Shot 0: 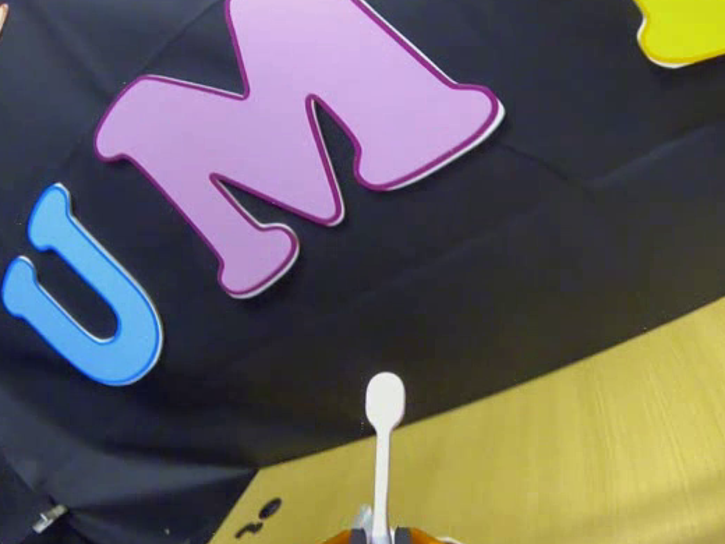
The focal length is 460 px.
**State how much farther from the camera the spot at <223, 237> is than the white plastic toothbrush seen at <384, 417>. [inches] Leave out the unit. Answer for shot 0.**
13.1

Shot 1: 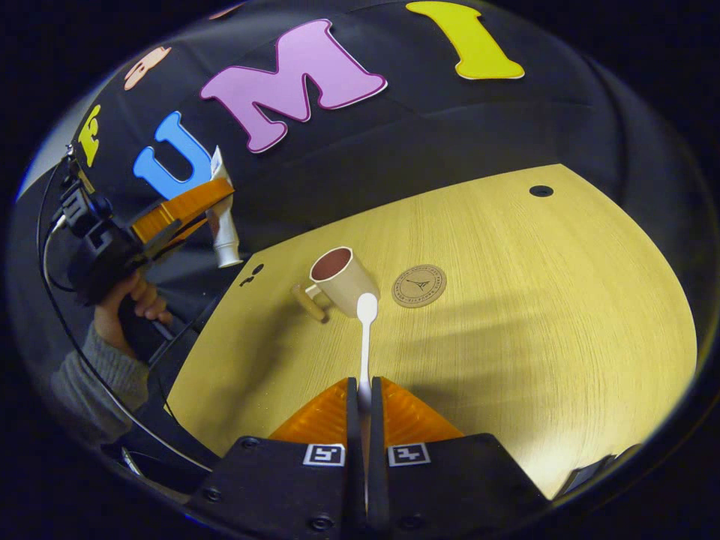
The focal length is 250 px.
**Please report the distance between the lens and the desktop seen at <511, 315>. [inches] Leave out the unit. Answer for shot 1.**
9.7

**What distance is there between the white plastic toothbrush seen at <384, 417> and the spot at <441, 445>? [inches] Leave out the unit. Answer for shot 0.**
17.5

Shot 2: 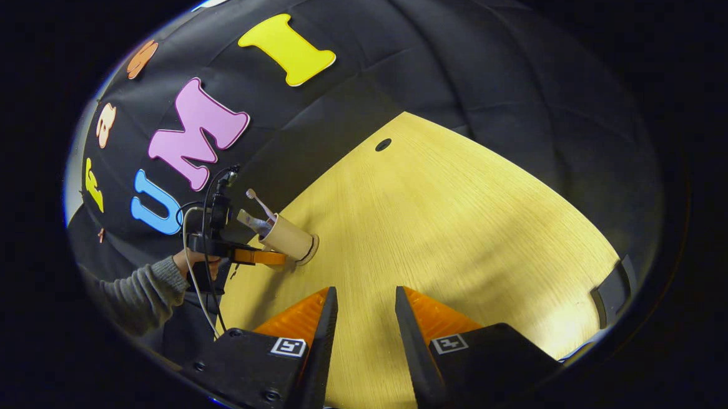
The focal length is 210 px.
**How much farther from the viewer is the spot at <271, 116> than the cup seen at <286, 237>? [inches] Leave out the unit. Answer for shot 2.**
4.7

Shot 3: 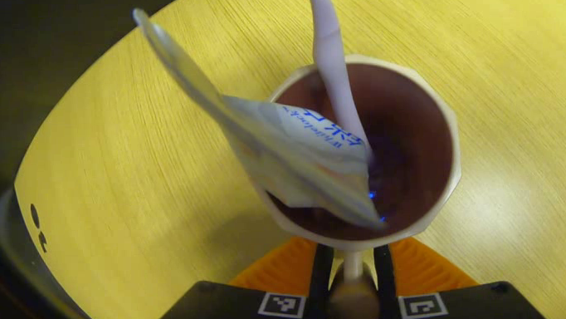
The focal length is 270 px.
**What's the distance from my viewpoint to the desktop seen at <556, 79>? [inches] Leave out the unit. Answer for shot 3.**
5.9

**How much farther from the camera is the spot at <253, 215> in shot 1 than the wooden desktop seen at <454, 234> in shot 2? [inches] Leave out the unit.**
18.4

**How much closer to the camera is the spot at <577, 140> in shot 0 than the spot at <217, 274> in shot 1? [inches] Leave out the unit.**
23.1

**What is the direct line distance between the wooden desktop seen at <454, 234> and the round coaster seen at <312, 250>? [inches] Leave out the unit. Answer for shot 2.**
11.6

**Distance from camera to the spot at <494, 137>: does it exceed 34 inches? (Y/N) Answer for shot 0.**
N

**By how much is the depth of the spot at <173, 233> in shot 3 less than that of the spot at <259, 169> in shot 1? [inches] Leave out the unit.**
12.5

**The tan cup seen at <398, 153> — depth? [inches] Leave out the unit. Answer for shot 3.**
4.8

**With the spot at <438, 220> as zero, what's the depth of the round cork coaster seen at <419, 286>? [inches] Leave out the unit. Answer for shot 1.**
-4.7

